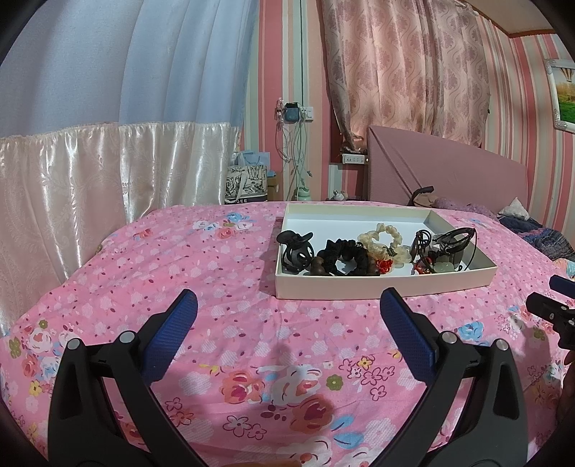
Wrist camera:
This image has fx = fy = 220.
distant one of the spot at (173,346), the spot at (295,72) ... the spot at (295,72)
the spot at (265,70) depth estimate ... 43.5 inches
the spot at (158,91) range from camera ... 15.8 inches
farther one between the spot at (460,266) and the spot at (269,84) ... the spot at (269,84)
estimated depth of the spot at (179,214) ... 18.5 inches
